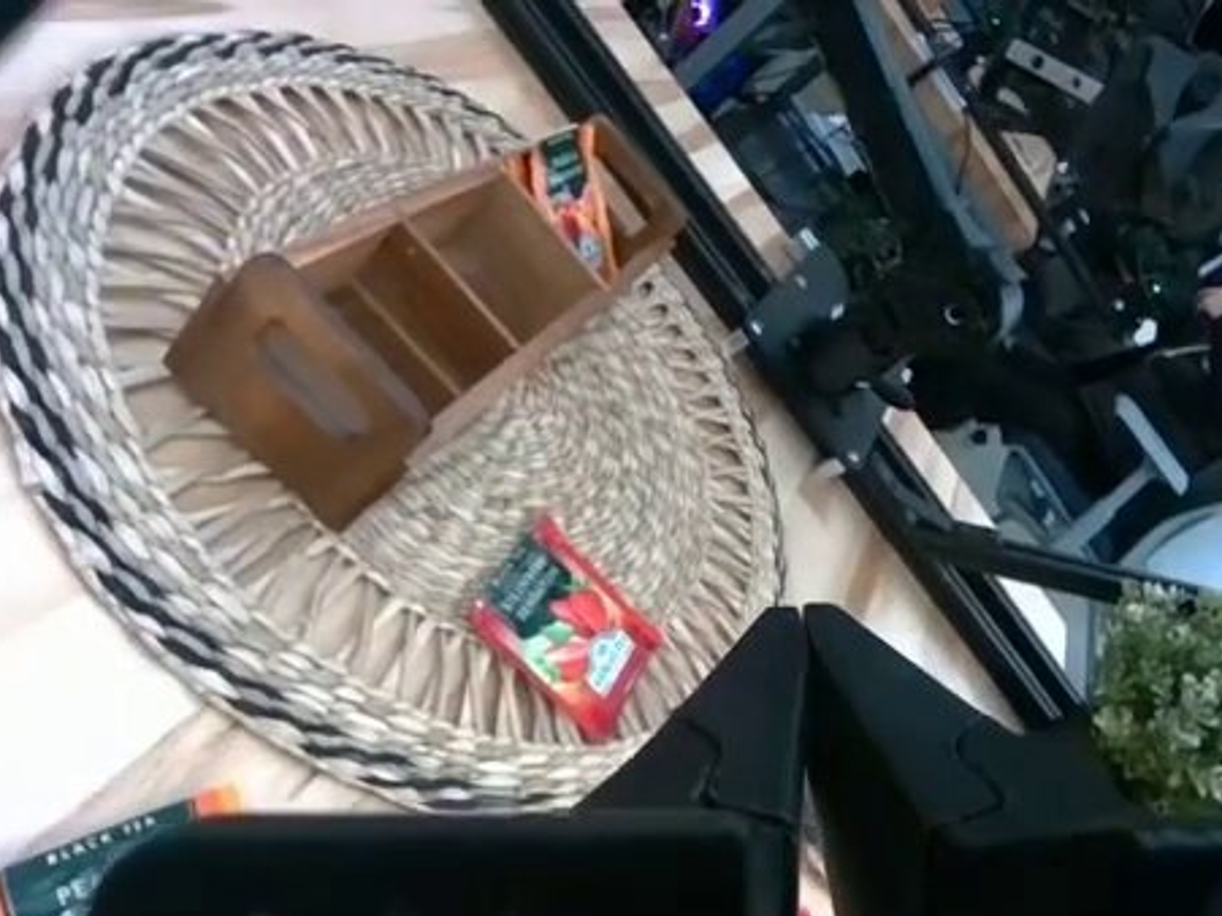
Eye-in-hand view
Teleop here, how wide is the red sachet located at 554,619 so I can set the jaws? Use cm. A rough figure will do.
That'd be about 7 cm.
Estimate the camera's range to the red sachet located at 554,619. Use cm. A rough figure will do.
35 cm or so.
